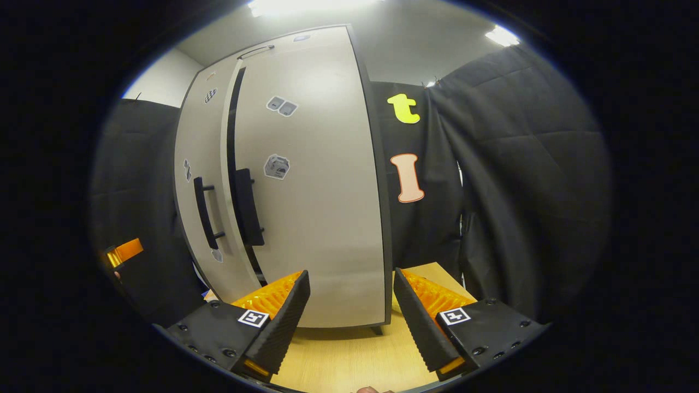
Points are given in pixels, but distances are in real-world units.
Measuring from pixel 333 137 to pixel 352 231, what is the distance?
0.592 feet

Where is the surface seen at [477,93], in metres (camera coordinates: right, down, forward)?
(0.684, -0.662, 0.581)

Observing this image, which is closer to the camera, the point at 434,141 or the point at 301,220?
the point at 301,220

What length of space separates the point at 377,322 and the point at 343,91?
1.870 feet

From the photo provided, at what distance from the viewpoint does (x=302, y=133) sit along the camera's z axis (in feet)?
0.84

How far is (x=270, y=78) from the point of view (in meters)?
0.22

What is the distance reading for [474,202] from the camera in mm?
840

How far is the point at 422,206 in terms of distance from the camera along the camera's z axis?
0.99 metres

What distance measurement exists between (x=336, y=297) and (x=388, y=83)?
142.2cm

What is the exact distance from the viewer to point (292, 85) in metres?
0.23

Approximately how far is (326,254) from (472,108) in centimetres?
105.8

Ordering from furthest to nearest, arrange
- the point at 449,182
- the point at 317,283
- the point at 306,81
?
1. the point at 449,182
2. the point at 317,283
3. the point at 306,81

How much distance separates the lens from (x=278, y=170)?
25.6cm

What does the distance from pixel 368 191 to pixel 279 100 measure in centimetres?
24.0

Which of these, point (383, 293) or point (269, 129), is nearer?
point (269, 129)

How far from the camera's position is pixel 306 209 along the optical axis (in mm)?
275

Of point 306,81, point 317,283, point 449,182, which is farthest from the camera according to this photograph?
point 449,182

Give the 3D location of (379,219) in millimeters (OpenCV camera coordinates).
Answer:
(48, 36, 294)

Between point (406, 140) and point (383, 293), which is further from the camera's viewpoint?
point (406, 140)

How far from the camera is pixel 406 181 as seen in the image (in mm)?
974

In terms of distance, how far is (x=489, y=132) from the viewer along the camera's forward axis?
604 mm

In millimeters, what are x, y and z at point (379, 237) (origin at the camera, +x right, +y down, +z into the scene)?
(51, 74, 298)

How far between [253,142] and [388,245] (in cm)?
30.8
